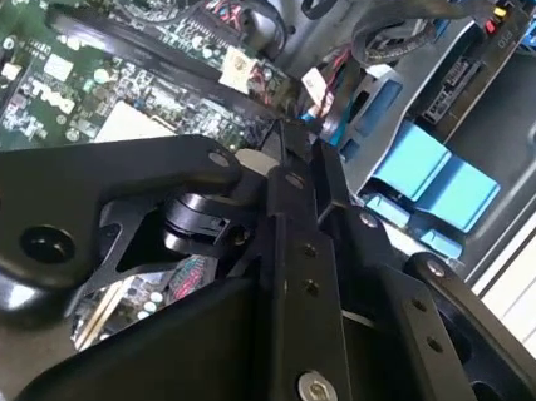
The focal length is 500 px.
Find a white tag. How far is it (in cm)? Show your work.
Pixel: (239, 67)
Opposite edges: (222, 66), (251, 74)
Size in the image = √((251 − 222)² + (74 − 66)²) = 30 px
Physical size ≈ 1.9 cm
Distance = focal length × physical size ÷ size in the image = 500 × 1.9 ÷ 30 = 31.7 cm
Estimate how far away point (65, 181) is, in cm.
8.1
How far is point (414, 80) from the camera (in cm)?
21.5
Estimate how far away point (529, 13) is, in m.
0.197
